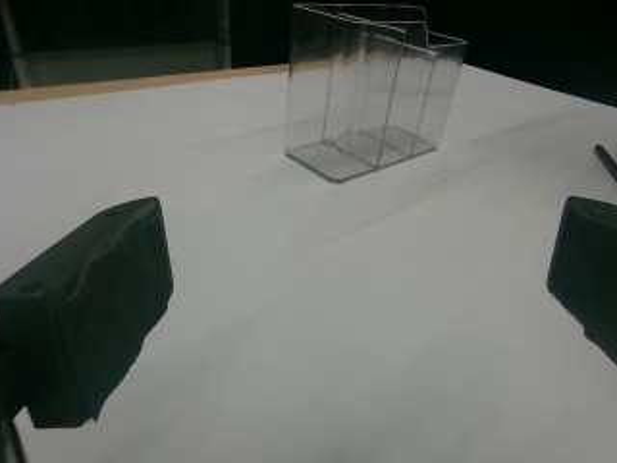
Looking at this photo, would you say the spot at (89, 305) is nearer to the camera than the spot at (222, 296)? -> Yes.
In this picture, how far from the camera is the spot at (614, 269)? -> Around 7.5 centimetres.
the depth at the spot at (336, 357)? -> Around 16.8 centimetres.
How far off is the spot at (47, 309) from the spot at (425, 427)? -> Around 13.0 centimetres.
